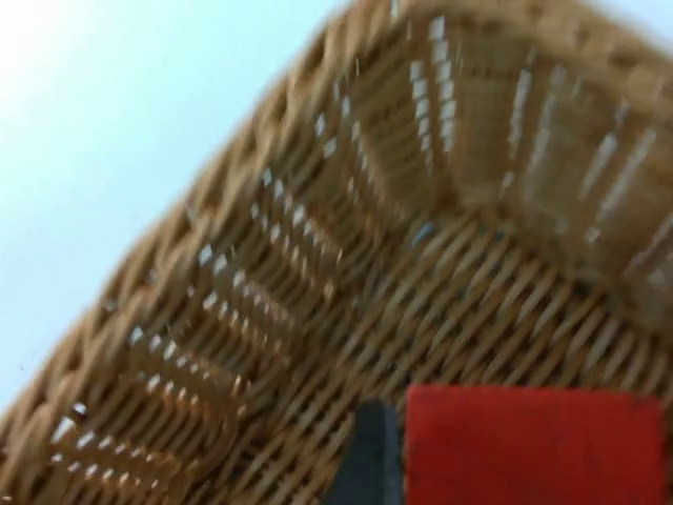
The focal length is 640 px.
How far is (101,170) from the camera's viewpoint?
0.770 ft

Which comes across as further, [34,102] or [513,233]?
[34,102]

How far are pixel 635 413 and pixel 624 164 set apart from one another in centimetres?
6.0

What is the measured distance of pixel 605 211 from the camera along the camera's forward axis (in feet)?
0.55

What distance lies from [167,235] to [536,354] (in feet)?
0.34

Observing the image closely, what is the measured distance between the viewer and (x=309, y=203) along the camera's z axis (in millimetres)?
166

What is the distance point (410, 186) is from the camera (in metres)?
0.19

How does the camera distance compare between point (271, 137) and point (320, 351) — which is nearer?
point (271, 137)

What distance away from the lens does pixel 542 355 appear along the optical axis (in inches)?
7.04

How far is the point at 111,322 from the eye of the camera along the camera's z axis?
146 millimetres

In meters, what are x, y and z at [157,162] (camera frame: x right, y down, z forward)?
(-0.064, -0.039, 0.231)

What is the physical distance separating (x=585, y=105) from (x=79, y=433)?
0.14 meters

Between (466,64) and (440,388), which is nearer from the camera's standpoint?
(440,388)

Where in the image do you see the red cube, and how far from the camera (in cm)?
(531, 447), 12.6 cm

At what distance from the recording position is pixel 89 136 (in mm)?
239

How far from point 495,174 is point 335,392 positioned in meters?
0.08

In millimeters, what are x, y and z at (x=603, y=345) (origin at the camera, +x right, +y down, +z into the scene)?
(73, 20, 176)

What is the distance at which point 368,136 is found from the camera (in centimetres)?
16.5
